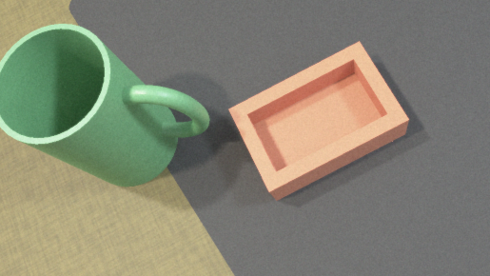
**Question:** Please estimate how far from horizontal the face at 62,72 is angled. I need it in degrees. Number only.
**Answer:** 90

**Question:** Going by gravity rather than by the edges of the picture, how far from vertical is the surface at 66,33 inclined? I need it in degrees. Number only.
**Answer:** 1

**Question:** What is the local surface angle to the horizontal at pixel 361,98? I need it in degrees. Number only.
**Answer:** 0

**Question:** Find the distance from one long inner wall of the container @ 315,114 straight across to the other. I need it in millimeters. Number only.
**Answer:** 41

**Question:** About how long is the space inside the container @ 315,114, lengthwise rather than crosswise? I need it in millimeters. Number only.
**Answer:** 75

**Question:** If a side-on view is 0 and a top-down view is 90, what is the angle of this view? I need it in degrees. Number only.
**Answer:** 70

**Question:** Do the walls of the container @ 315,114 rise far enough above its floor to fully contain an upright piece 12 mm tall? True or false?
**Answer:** true

